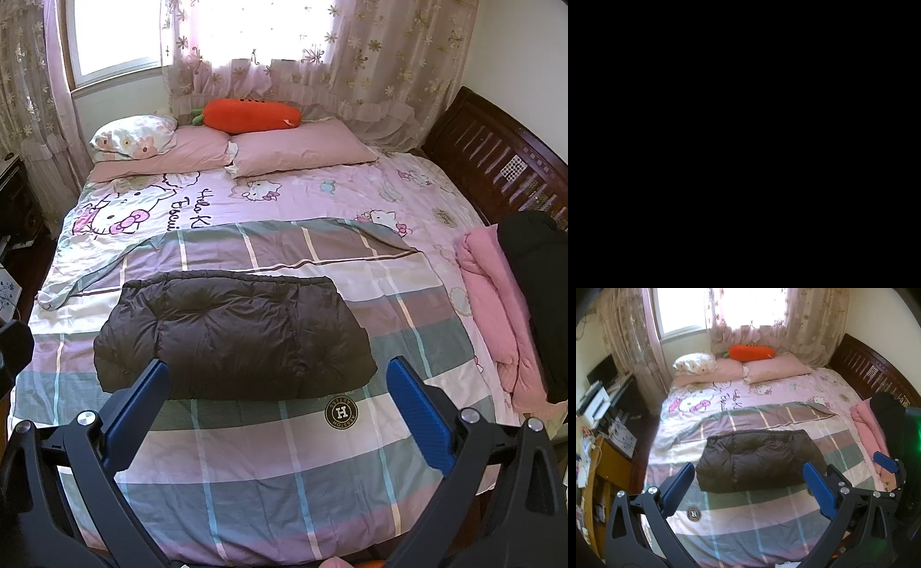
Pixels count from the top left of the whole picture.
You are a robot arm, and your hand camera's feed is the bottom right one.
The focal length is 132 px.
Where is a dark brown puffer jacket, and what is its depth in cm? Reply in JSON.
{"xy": [759, 460], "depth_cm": 55.4}
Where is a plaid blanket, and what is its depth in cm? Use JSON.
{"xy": [748, 513], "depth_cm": 52.8}
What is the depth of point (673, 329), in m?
0.993
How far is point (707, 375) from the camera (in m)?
1.103
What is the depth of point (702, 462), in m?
0.561
